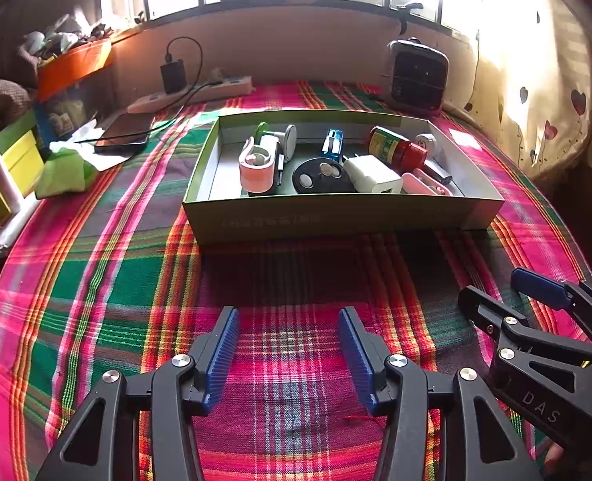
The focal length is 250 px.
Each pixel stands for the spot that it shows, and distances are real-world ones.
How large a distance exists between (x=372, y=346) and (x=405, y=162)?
181mm

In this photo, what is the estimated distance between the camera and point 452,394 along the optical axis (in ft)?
0.192

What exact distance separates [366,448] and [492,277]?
0.491ft

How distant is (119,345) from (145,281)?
1.84 inches

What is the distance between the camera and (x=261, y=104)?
35.1 centimetres

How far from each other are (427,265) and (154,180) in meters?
0.252

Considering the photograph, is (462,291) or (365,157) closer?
(462,291)

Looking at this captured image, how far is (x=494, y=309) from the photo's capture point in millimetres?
101

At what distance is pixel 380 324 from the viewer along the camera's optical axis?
0.124 metres

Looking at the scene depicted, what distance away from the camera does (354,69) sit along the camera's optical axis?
47.0 centimetres

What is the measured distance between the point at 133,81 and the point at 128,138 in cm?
37.5

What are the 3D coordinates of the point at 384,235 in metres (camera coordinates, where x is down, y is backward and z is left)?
(-0.004, -0.166, -0.062)

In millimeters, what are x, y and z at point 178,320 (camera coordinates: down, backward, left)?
(45, -123, 66)

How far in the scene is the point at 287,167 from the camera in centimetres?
21.7

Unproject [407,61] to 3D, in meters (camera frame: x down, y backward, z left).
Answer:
(-0.300, -0.301, -0.188)

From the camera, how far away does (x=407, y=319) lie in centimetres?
12.6

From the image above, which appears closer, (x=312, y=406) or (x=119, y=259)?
(x=312, y=406)

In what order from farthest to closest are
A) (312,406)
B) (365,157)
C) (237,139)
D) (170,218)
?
(237,139) > (365,157) > (170,218) > (312,406)

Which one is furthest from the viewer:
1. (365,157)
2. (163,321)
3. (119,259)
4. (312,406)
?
(365,157)

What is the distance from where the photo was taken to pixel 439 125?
0.349 meters

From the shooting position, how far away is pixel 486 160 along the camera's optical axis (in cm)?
27.8

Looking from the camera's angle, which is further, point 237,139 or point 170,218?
point 237,139

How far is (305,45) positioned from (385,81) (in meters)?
0.223
